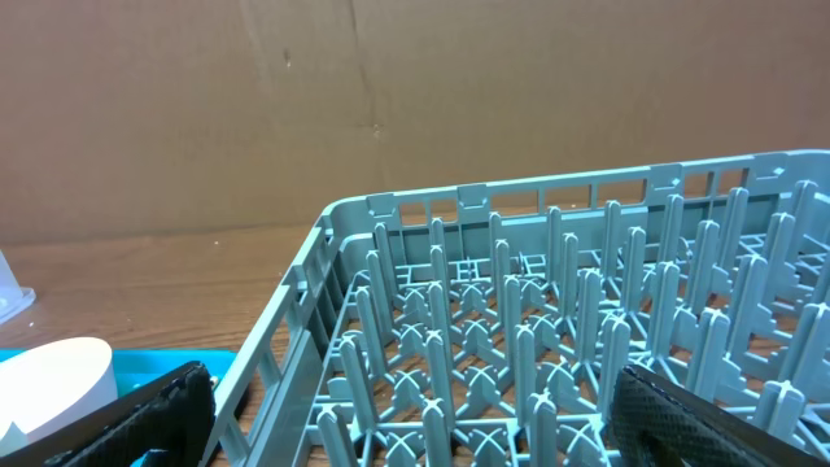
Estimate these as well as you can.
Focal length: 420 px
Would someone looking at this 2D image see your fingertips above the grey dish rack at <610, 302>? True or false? False.
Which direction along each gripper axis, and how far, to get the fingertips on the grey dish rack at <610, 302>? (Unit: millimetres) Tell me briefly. Move 170 mm right, 136 mm down and 235 mm forward.
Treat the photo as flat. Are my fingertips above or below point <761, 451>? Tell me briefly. In the photo, the fingertips are above point <761, 451>.
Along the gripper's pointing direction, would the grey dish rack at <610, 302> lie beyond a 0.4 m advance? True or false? false
